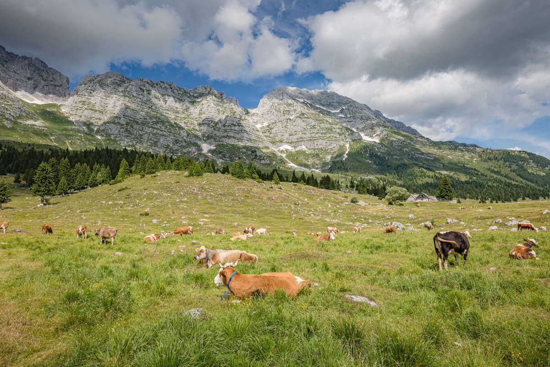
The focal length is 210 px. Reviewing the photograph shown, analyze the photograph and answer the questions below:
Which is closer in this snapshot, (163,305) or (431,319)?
(431,319)

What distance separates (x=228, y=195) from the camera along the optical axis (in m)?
59.0

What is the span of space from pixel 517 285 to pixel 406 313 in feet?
14.8

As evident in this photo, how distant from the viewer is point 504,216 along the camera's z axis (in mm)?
34031

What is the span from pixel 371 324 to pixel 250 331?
2728 millimetres

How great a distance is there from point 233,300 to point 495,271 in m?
10.6

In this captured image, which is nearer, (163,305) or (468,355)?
(468,355)

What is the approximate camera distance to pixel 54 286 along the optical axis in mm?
7500

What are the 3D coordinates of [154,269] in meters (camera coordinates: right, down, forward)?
(-5.71, 4.04, 10.15)

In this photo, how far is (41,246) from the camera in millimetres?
14523

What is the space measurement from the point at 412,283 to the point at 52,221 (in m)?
47.9

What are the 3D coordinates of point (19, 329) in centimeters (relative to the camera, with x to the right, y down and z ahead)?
(-584, 335, 492)

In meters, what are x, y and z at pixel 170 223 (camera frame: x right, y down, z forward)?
(-17.63, 6.75, 36.12)

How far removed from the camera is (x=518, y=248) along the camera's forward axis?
1136 cm

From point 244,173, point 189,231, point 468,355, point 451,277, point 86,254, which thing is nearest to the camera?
point 468,355

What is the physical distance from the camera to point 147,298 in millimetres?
6887

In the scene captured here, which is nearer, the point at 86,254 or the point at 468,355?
the point at 468,355

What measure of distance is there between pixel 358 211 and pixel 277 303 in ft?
193

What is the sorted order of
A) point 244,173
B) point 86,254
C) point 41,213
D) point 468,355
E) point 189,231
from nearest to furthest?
point 468,355 → point 86,254 → point 189,231 → point 41,213 → point 244,173

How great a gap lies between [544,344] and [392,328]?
251 centimetres

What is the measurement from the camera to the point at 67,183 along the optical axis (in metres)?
79.5

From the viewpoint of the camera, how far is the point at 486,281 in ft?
23.6

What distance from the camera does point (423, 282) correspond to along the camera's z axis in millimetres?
7902
